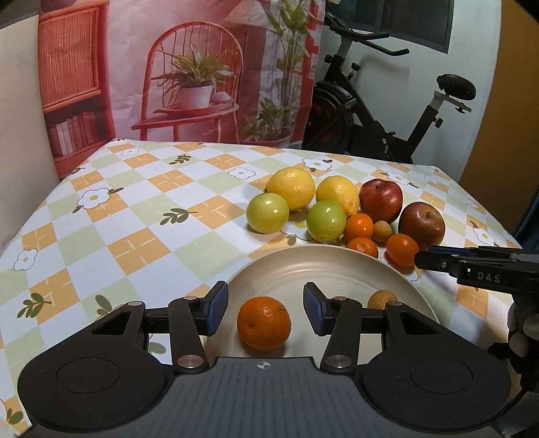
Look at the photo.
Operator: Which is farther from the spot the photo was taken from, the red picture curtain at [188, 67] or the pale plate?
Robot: I'd go with the red picture curtain.
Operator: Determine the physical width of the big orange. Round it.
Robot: Around 4 cm, I'd say.
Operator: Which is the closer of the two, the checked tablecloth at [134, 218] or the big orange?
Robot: Going with the big orange.
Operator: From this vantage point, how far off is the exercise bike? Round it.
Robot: The depth is 118 cm.
